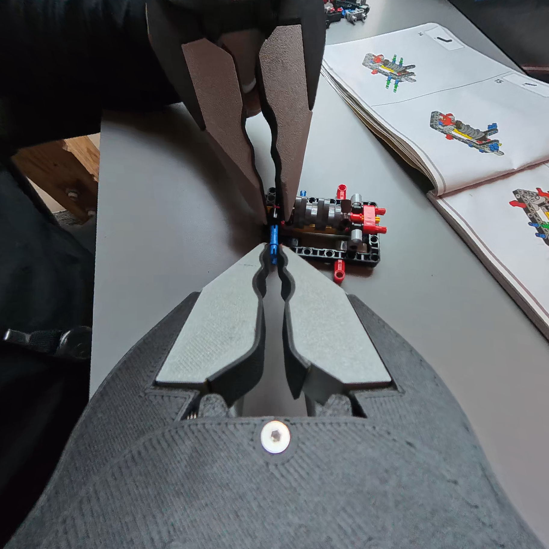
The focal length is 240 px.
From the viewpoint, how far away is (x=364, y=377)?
66 millimetres

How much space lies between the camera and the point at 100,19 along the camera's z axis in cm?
20.2

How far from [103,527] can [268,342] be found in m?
0.123

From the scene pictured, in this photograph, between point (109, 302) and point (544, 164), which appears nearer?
point (109, 302)

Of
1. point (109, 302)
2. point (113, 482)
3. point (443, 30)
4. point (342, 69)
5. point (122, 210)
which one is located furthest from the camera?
point (443, 30)

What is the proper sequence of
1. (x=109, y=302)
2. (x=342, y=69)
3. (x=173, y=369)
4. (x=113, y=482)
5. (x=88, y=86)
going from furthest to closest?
(x=342, y=69), (x=88, y=86), (x=109, y=302), (x=173, y=369), (x=113, y=482)

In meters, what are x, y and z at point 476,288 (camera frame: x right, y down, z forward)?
(0.145, 0.011, 0.175)

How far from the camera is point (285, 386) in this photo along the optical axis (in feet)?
0.490

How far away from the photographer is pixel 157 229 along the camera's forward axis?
0.651ft

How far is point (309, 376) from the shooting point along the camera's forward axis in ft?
0.226

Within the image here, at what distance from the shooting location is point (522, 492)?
128mm

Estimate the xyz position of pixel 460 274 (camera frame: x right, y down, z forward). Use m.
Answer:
(0.137, 0.000, 0.180)

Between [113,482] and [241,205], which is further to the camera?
[241,205]

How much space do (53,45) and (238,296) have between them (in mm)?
312

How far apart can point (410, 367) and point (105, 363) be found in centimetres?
17.3

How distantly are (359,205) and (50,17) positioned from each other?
12.21 inches

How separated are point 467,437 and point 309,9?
19.0 centimetres

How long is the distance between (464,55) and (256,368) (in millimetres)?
443

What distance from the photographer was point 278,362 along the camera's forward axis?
0.509ft

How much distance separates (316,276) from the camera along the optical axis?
4.16 inches

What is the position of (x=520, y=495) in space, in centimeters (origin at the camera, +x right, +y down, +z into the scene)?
(12.6, 11.4, 12.7)

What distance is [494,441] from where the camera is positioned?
0.137m

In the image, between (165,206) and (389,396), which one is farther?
(165,206)
